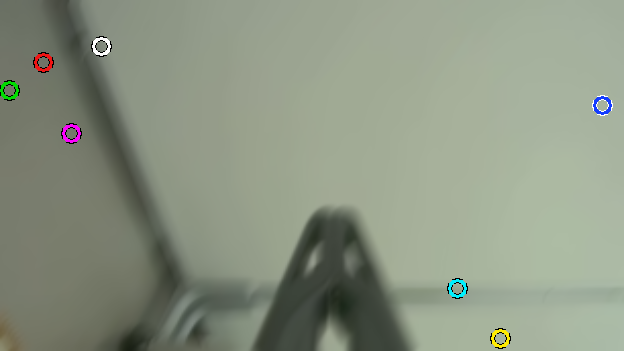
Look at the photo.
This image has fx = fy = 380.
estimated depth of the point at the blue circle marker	60.4 centimetres
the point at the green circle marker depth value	55.8 centimetres
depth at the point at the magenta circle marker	67.8 centimetres
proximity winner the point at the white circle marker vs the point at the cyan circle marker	the point at the white circle marker
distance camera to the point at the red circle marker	62.5 centimetres
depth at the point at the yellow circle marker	95.1 centimetres
